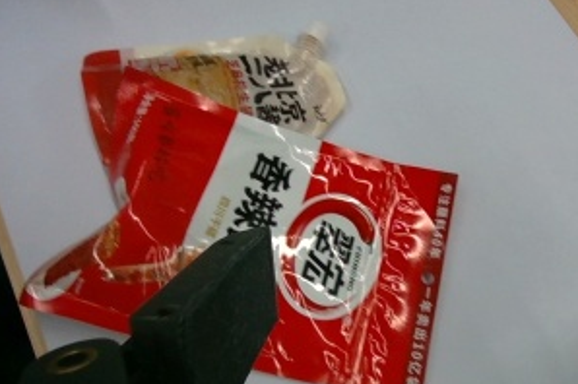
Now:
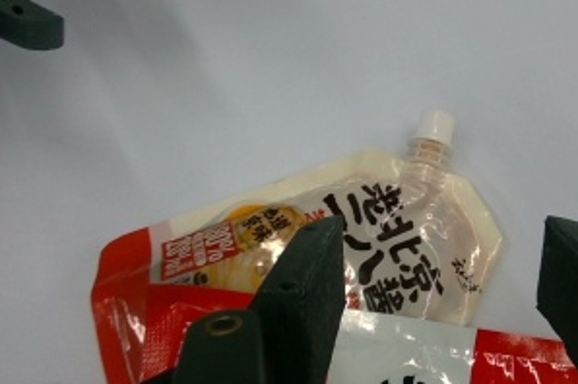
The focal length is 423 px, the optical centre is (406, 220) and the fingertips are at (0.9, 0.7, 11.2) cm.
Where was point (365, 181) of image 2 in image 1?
[267, 54]
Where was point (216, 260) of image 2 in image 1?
[165, 70]
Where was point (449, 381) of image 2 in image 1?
[302, 162]
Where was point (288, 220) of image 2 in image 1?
[214, 61]
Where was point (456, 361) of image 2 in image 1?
[308, 155]
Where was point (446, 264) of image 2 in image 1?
[310, 108]
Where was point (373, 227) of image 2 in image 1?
[267, 79]
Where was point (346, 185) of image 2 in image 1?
[254, 53]
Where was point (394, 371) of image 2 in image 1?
[268, 151]
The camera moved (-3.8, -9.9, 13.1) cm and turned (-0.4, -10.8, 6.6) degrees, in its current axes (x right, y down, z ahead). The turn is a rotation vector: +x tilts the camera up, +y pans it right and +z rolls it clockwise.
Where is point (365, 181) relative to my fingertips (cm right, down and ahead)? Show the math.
In image 1: (267, 54)
Lens distortion: small
Without the rotation = (267, 54) rotated by (0.4, 10.8, -6.6) degrees = (334, 70)
Parallax in y = 70 − 181 = -111 px
Pixels from centre = 70 − 220 = -150 px
Depth = (focal length × move down − pixels from centre × move ahead) / parallax = (423 × (-9.9) − (-150) × 13.1) / (-111) = (-4187.7 − (-1965)) / (-111) = -2222.7 / (-111) = 20.0 cm
Right of the camera = (x − centre x) × depth / focal length = (365 − 406) × 20.0 / 423 = -1.9 cm
Down from the camera = (y − centre y) × depth / focal length = (181 − 220) × 20.0 / 423 = -1.8 cm
From the fingertips = (right, down, depth) − fingertips = (-1.9, -1.8, 20.0) − (0.9, 0.7, 11.2) = (-2.8, -2.5, 8.8) cm
Between the fingers? no
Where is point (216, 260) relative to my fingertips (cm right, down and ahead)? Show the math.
In image 1: (165, 70)
Lens distortion: small
Without the rotation = (165, 70) rotated by (0.4, 10.8, -6.6) degrees = (247, 102)
Parallax in y = 102 − 260 = -158 px
Pixels from centre = 102 − 220 = -118 px
Depth = (focal length × move down − pixels from centre × move ahead) / parallax = (423 × (-9.9) − (-118) × 13.1) / (-158) = (-4187.7 − (-1545.8)) / (-158) = -2641.9 / (-158) = 16.7 cm
Right of the camera = (x − centre x) × depth / focal length = (216 − 406) × 16.7 / 423 = -7.5 cm
Down from the camera = (y − centre y) × depth / focal length = (260 − 220) × 16.7 / 423 = 1.6 cm
From the fingertips = (right, down, depth) − fingertips = (-7.5, 1.6, 16.7) − (0.9, 0.7, 11.2) = (-8.4, 0.9, 5.5) cm
Between the fingers? no
